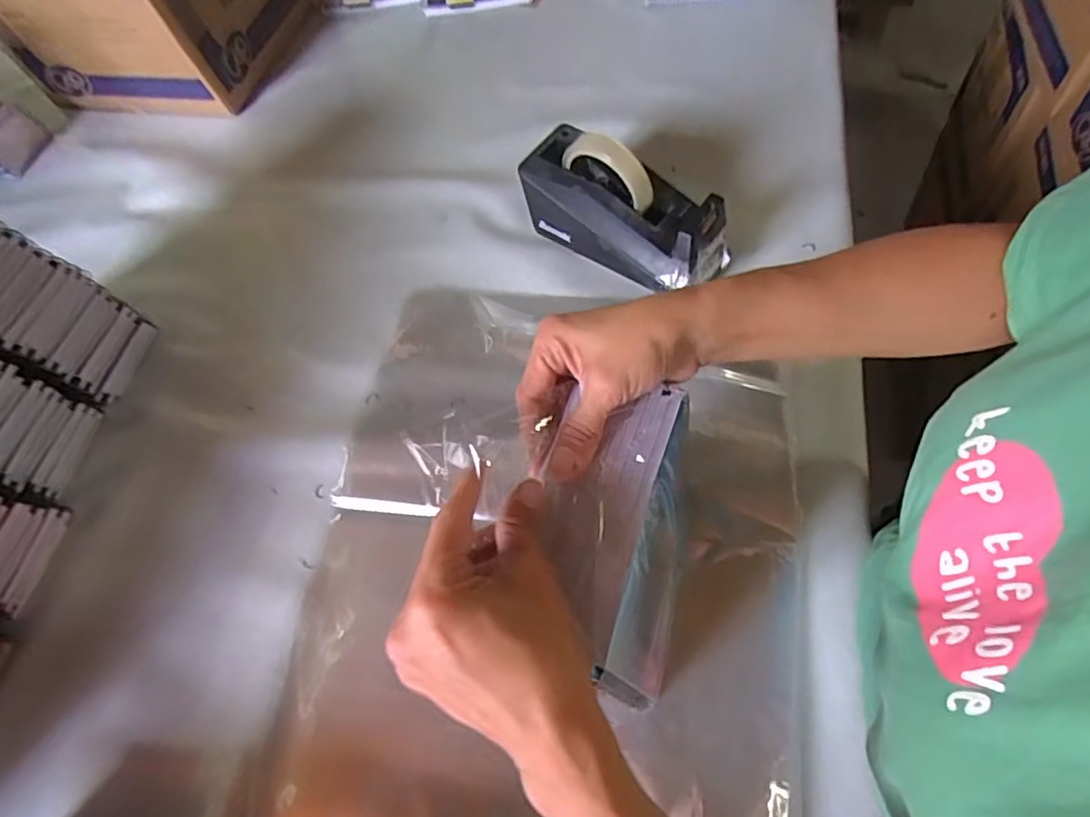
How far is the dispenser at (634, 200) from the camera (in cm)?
59.4
